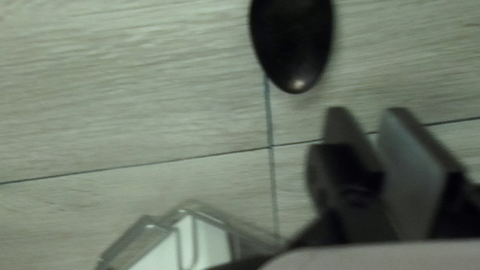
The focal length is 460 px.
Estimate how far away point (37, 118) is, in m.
0.280
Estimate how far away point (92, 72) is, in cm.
25.8
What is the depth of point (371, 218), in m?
0.111
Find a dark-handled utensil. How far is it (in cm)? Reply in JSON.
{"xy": [292, 6], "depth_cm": 21.6}
